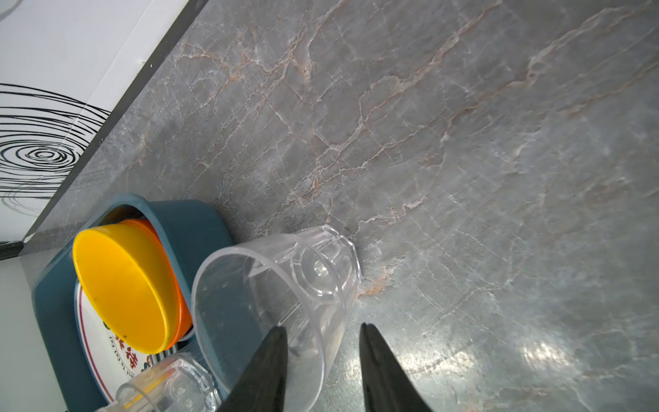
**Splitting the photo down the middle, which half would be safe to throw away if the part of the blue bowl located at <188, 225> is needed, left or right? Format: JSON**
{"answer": "right"}

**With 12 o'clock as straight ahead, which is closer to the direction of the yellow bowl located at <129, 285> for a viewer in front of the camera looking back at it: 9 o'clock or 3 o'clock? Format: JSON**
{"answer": "3 o'clock"}

